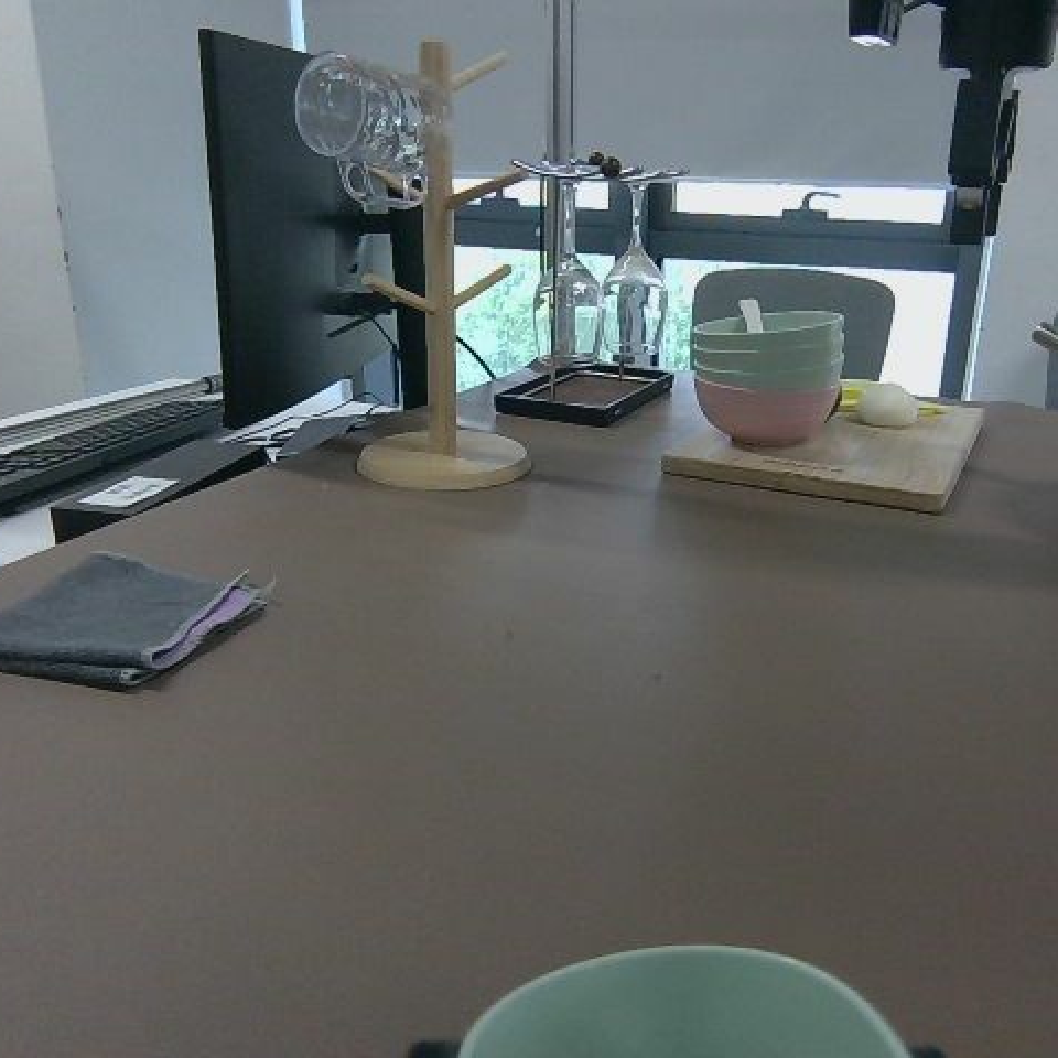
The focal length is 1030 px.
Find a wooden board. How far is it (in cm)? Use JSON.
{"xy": [869, 463], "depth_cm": 87.5}
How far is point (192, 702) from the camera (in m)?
0.505
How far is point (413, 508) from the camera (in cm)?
78.7
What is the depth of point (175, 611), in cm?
57.6
